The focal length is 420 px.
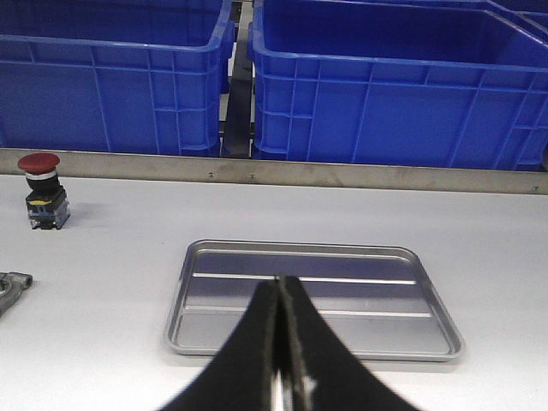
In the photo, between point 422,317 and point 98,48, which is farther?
point 98,48

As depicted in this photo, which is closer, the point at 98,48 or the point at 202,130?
the point at 98,48

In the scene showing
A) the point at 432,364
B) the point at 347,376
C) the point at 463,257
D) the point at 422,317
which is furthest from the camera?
the point at 463,257

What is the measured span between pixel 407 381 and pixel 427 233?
224mm

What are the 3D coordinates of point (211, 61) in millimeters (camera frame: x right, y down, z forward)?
(-72, -163, 511)

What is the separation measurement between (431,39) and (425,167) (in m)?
0.338

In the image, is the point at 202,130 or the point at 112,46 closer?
the point at 112,46

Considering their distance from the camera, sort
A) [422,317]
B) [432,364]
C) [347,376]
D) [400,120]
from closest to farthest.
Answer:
[347,376] → [432,364] → [422,317] → [400,120]

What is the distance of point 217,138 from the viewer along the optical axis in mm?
594

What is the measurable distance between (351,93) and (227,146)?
188 mm

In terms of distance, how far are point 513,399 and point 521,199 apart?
362 mm

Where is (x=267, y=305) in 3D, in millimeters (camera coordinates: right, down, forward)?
(-1, 25, 96)

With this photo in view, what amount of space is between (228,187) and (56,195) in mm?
210

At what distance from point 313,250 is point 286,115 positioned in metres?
0.192

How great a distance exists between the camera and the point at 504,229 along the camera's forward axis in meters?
0.523

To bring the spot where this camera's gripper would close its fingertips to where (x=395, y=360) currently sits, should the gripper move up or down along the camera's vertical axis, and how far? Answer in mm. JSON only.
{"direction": "down", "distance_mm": 97}

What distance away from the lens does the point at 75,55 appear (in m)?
0.496

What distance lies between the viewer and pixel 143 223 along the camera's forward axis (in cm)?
48.5

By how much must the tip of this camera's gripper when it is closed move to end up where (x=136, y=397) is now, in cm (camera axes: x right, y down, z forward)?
(-9.5, 10.6, 17.4)

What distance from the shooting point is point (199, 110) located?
1.778ft

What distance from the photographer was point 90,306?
0.364 m

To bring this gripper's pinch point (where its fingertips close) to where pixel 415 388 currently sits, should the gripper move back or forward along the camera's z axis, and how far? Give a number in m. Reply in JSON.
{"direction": "forward", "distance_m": 0.197}

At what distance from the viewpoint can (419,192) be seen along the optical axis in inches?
23.48

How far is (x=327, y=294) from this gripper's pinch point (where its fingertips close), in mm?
287

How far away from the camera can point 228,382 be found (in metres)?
0.069

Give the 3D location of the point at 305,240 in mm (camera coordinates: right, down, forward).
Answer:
(38, 50, 474)

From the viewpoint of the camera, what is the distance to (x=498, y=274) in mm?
442
